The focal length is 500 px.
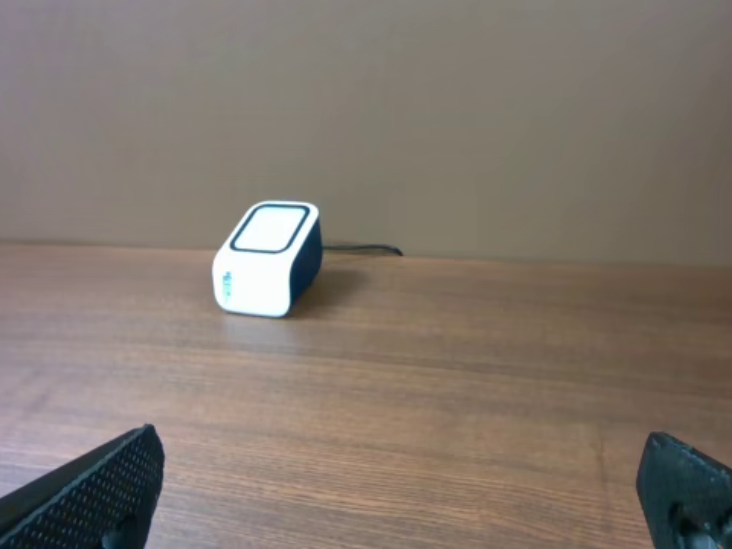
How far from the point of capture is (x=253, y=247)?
526 millimetres

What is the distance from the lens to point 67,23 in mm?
611

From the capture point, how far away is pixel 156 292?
59.8 centimetres

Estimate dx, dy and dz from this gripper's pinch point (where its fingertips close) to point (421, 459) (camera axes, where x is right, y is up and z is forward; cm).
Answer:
(3.1, -9.0, 23.7)

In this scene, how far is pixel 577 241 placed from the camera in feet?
1.900

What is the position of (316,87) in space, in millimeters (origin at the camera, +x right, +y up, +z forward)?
(-56, 215, 574)

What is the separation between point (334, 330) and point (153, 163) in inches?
14.55

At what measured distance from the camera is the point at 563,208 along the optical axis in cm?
56.5

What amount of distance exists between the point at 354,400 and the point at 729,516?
1.108ft

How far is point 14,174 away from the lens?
0.737m

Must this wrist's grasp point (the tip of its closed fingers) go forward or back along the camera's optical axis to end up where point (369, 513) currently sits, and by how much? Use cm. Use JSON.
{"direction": "forward", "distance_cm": 20.3}

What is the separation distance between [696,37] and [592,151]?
5.53 inches

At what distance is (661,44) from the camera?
1.534 feet

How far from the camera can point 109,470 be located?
8.1 centimetres

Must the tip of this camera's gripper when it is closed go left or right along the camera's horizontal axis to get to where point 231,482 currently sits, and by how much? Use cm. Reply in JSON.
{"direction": "left", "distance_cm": 9.4}

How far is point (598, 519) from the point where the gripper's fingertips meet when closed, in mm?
248

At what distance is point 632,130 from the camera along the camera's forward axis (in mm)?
509

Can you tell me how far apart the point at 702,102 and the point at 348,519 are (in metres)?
0.515

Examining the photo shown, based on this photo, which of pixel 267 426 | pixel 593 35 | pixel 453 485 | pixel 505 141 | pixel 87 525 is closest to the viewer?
pixel 87 525

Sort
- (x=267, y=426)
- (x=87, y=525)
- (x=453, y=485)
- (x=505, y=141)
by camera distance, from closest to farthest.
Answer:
(x=87, y=525)
(x=453, y=485)
(x=267, y=426)
(x=505, y=141)

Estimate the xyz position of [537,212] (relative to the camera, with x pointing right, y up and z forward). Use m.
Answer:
(0.205, 0.074, 0.576)

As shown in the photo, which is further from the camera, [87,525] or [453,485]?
[453,485]

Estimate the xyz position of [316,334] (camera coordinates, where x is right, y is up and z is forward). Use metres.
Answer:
(-0.047, -0.058, 0.484)

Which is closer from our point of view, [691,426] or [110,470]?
[110,470]

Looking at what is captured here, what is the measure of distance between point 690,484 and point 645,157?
53.6cm

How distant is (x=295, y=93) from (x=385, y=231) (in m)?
0.196

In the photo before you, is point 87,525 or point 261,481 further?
point 261,481
